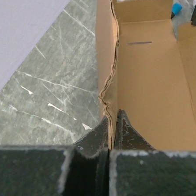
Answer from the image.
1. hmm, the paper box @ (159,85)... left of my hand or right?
right
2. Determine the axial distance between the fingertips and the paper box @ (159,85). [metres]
0.190 metres
